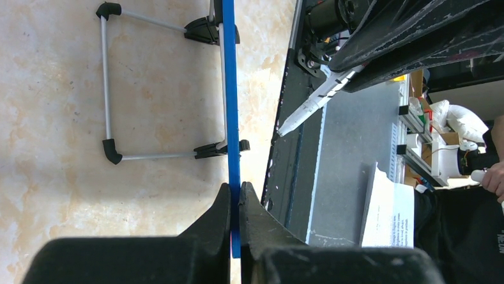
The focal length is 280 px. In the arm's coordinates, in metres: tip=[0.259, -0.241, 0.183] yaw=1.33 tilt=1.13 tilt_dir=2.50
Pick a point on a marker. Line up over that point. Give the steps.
Marker: pixel (337, 80)
Where the gripper would land: (130, 187)
Offset right in the picture ≈ 0.048 m
Offset up in the picture ≈ 0.063 m
Picture right, in the arm's axes = (cos(yaw), sin(yaw)) = (cos(1.33), sin(1.33)) = (0.238, 0.971)
Picture up, in the arm's axes = (-sin(yaw), cos(yaw)) = (-0.971, 0.238)
Move = offset right × picture right + offset up × picture up = 0.048 × (0.238, 0.971) + 0.063 × (-0.971, 0.238) = (-0.050, 0.062) m
Goal = tip + move = (0.259, -0.241) + (-0.050, 0.062) = (0.209, -0.179) m
Length of the move = √((-0.050)² + 0.062²) = 0.080 m
Lined up before the move (within 0.02 m)? 0.080 ≥ 0.02, so no
